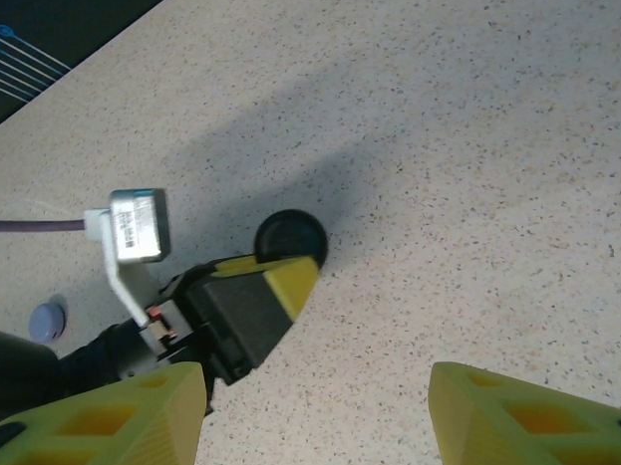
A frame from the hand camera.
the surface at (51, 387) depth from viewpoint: 8.3 in
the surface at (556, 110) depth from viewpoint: 10.8 in
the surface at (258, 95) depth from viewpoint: 15.8 in
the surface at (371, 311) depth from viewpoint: 12.1 in
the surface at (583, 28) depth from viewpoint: 10.9 in
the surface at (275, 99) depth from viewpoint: 15.4 in
